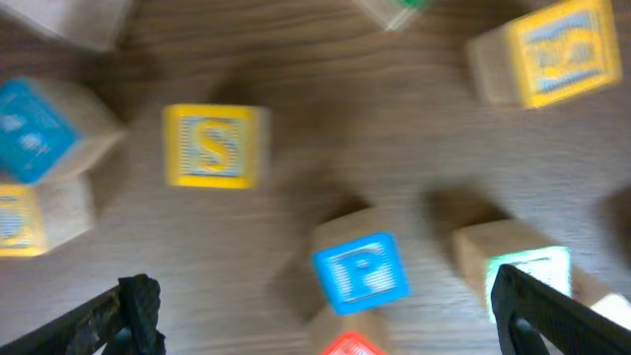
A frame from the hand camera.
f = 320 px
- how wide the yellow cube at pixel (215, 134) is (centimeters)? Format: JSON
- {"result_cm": 3.1}
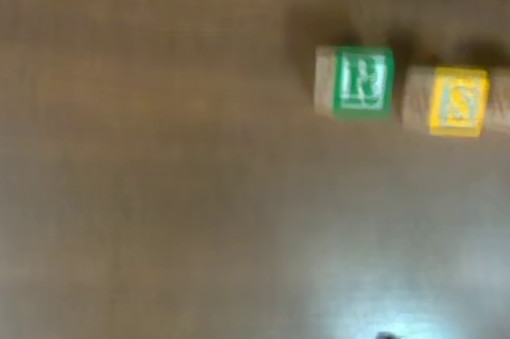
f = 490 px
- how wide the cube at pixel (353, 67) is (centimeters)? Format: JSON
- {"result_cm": 4.1}
